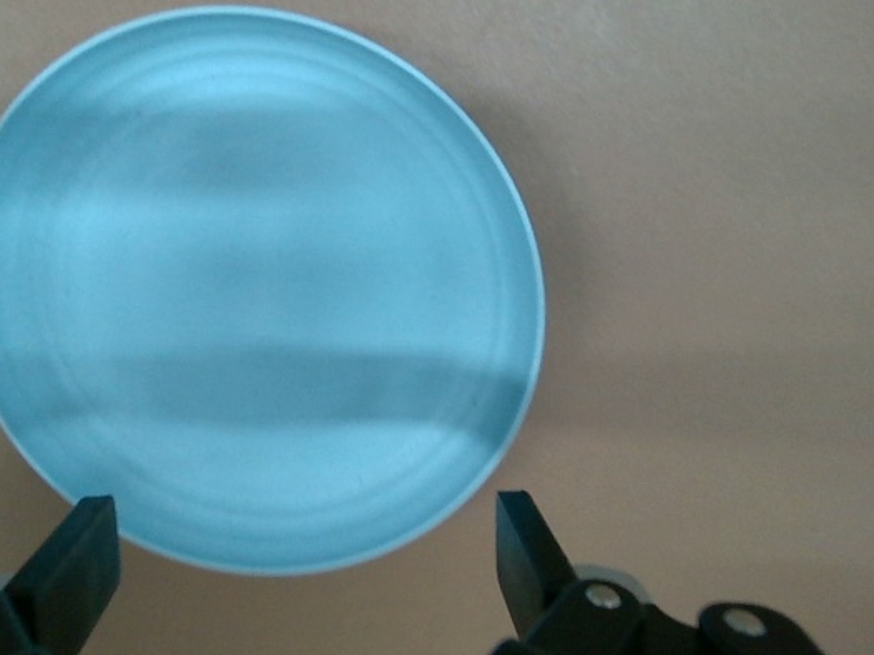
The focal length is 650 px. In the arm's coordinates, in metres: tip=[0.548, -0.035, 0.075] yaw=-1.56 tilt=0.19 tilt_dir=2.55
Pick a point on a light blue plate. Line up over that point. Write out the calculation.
Light blue plate: at (248, 288)
Where the gripper would land: (342, 370)
Offset right in the picture ≈ -0.034 m
Offset up in the picture ≈ 0.031 m
Picture right, in the arm's axes = (cos(yaw), sin(yaw)) = (cos(-1.56), sin(-1.56)) = (0.011, -1.000)
Picture up, in the arm's axes = (-sin(yaw), cos(yaw)) = (1.000, 0.011)
Move = offset right × picture right + offset up × picture up = -0.034 × (0.011, -1.000) + 0.031 × (1.000, 0.011) = (0.031, 0.034) m
Target = tip + move = (0.548, -0.035) + (0.031, 0.034) = (0.579, -0.001) m
Distance to move = √(0.031² + 0.034²) = 0.046 m
Lined up already (within 0.02 m)? 0.046 ≥ 0.02, so no
